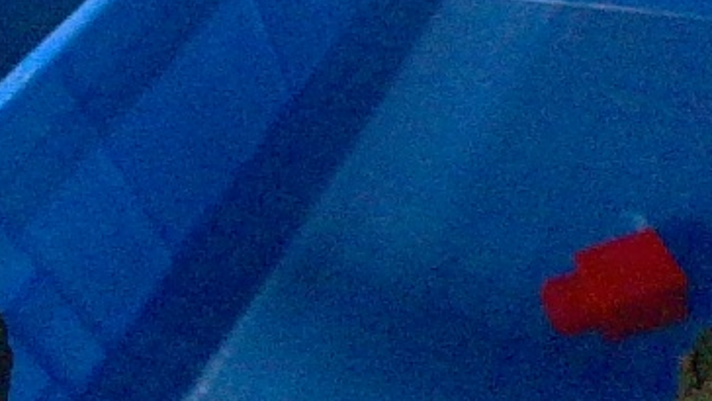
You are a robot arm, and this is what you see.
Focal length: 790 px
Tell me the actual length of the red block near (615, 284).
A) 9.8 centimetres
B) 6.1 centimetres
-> B) 6.1 centimetres
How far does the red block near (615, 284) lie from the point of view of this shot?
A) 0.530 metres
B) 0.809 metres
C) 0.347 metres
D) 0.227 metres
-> C) 0.347 metres
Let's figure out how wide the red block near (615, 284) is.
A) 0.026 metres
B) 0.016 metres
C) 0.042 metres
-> C) 0.042 metres
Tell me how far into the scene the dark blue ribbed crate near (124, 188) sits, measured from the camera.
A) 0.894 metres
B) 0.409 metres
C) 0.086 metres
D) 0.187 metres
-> B) 0.409 metres
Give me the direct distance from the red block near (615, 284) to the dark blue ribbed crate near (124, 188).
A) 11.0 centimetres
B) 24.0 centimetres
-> B) 24.0 centimetres
